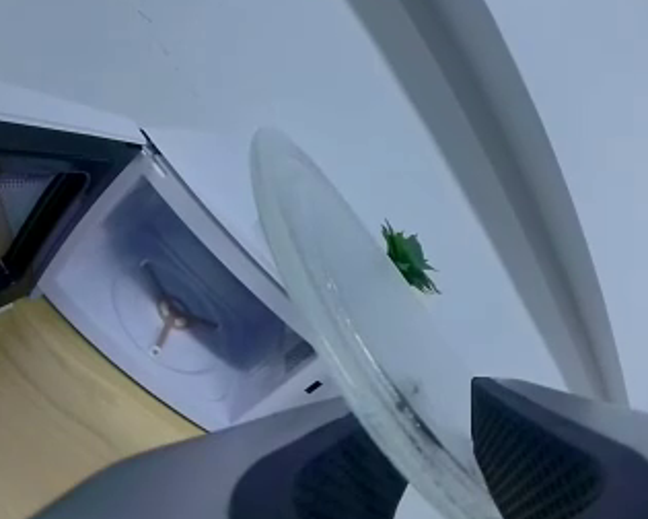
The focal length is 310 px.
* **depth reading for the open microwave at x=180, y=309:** 0.514 m
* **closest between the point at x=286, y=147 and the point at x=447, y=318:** the point at x=286, y=147
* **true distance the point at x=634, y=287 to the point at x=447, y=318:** 0.584 m
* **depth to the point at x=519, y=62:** 0.407 m
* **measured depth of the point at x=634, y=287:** 0.594 m
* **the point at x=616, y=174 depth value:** 0.480 m
